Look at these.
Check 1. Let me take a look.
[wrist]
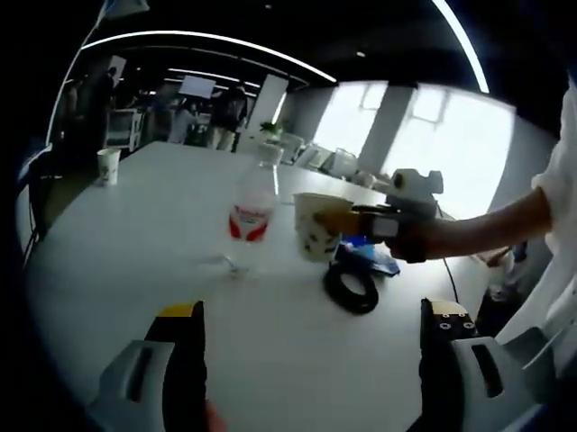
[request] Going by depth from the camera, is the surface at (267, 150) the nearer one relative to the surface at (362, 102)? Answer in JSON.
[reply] {"result": true}
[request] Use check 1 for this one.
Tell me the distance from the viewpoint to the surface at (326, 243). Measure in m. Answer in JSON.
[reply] {"result_m": 0.23}
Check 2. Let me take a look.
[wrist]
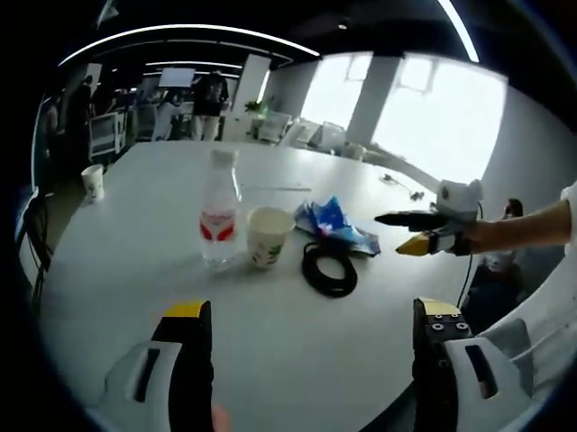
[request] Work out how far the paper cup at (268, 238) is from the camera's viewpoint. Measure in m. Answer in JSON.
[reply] {"result_m": 0.25}
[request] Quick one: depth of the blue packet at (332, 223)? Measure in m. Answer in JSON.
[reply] {"result_m": 0.43}
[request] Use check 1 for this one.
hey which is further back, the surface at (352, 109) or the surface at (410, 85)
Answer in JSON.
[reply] {"result": "surface at (352, 109)"}
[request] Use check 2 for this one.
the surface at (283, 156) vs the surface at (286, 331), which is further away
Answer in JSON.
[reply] {"result": "surface at (283, 156)"}
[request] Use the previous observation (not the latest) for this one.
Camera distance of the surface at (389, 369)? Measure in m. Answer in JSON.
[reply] {"result_m": 0.18}
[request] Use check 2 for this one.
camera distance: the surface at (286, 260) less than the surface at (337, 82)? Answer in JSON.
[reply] {"result": true}
